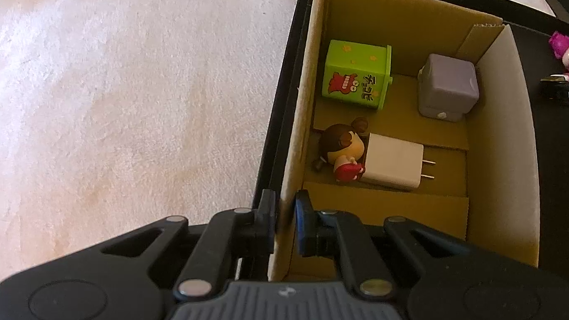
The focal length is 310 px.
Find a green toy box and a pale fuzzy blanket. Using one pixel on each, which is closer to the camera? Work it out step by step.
Green toy box: pixel (356, 74), depth: about 21.9 cm
Pale fuzzy blanket: pixel (145, 52), depth: about 31.4 cm
Depths: 21.9 < 31.4
Answer: green toy box
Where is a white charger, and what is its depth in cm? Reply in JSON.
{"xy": [394, 161], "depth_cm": 22.0}
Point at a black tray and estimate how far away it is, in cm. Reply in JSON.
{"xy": [285, 77], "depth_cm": 25.8}
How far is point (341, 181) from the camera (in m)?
0.23
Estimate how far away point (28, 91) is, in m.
0.31
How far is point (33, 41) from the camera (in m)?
0.36
